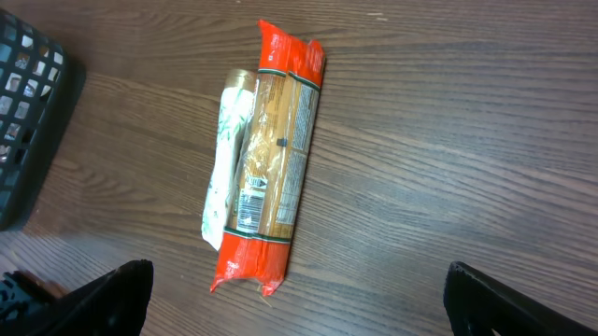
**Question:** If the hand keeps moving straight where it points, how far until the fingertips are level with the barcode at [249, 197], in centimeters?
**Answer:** The barcode at [249, 197]: 20.6 centimeters.

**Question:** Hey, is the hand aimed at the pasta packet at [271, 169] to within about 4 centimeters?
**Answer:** no

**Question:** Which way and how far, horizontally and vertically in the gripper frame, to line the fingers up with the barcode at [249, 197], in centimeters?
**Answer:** It's 5.0 centimeters to the left and 9.2 centimeters down.

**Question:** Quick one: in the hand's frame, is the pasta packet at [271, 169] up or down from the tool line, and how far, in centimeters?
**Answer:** It's 6.8 centimeters down.

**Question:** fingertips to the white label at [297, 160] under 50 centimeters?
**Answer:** yes

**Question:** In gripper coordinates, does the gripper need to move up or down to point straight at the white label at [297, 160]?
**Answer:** Move down.

